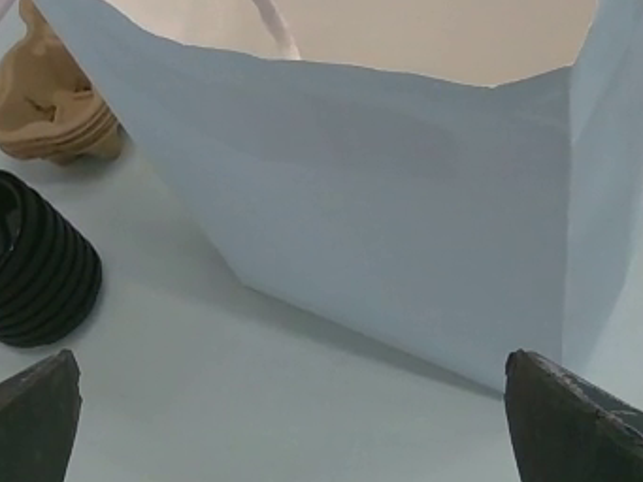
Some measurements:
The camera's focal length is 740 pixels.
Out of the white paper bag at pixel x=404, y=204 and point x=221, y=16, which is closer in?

The white paper bag at pixel x=404, y=204

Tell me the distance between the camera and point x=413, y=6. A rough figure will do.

319 mm

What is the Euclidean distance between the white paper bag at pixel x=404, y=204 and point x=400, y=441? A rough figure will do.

197 mm

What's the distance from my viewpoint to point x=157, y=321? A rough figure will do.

479 mm

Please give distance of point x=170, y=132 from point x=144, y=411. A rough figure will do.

227 mm

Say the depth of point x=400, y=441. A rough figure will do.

400 mm

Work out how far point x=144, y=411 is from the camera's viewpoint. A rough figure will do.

448 mm

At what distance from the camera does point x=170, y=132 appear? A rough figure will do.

283 mm

